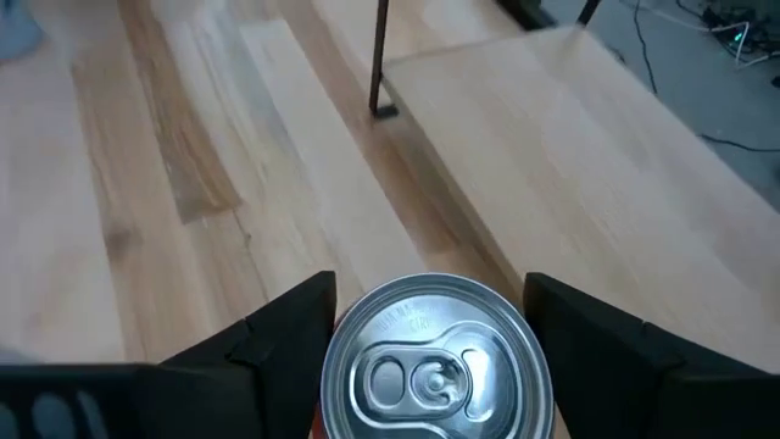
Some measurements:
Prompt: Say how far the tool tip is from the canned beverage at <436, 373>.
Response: ~1 in

